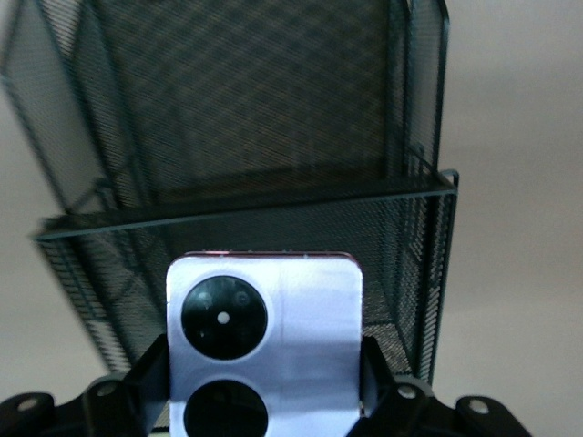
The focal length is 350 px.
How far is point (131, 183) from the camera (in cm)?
32.3
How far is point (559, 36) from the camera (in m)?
0.31
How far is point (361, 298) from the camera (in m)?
0.14
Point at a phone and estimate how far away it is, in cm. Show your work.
Pixel: (266, 325)
Edges: (168, 344), (360, 344)
Span in pixels = 360 - 168 = 192 px
True span ≈ 7.4 cm
Depth = focal length · true span / span in pixels = 350 · 7.4 / 192 = 13.5 cm
